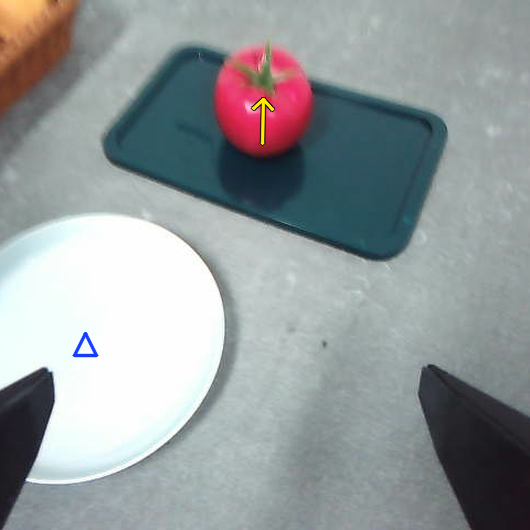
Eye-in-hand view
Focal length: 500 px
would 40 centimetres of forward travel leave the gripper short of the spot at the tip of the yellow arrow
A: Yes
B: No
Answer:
B
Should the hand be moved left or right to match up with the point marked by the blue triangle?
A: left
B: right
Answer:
A
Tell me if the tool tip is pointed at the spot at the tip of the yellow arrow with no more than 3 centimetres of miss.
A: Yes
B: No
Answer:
B
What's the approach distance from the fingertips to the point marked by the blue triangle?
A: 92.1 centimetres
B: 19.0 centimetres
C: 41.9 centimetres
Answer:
B
